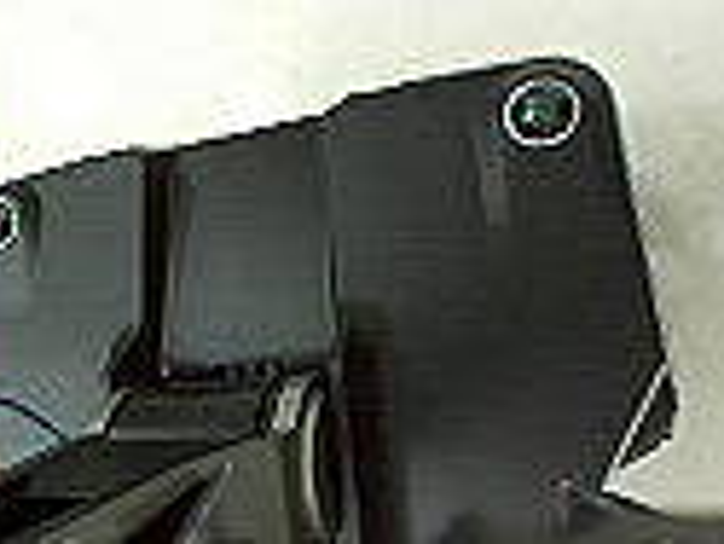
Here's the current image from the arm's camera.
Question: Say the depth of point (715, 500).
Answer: 627 millimeters

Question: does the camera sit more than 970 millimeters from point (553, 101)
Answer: no

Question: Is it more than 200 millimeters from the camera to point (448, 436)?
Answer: yes

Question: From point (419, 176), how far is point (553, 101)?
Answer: 114 millimeters

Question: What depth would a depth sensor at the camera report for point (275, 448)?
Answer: 318 millimeters

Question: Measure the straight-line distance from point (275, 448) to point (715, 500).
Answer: 569 millimeters

